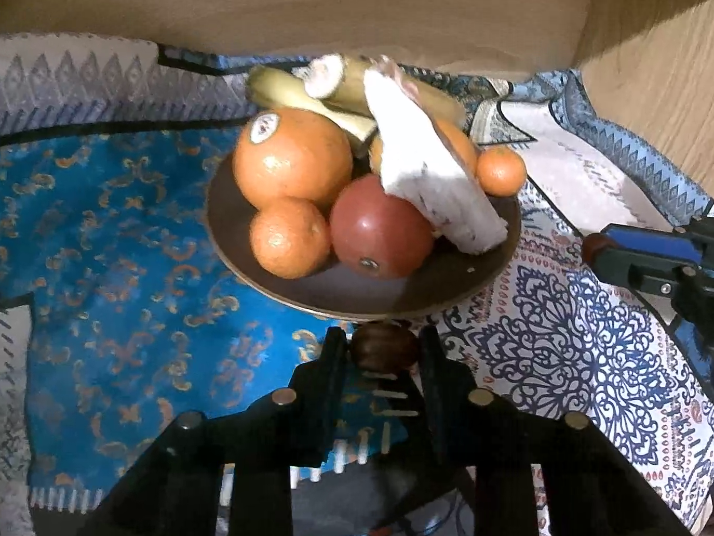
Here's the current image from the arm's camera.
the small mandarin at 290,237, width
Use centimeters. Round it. About 4 centimeters, judging by the image.
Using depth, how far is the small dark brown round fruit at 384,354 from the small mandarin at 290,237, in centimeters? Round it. 6 centimeters or so.
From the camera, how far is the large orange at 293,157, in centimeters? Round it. Somewhere near 14 centimeters.
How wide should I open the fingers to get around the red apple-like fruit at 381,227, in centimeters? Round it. It measures about 5 centimeters.
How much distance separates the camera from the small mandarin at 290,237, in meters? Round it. 0.13 meters or so.
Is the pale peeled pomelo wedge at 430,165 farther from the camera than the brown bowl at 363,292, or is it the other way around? Looks like the brown bowl.
